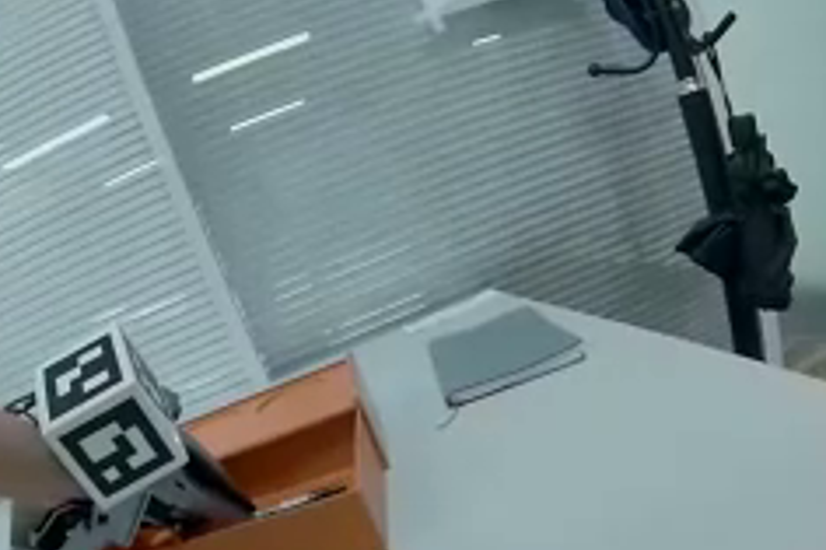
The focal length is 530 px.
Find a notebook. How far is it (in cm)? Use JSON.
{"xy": [474, 362], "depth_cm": 59.0}
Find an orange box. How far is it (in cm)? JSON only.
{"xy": [306, 436], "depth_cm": 45.5}
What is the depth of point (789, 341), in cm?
121.5
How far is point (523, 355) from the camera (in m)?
0.547
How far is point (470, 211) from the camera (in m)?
0.954
